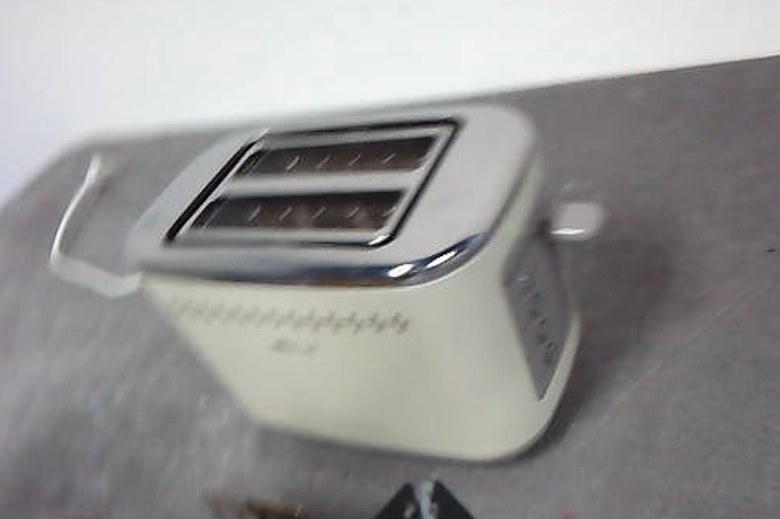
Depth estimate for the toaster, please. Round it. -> 35 cm.
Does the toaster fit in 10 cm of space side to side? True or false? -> False.
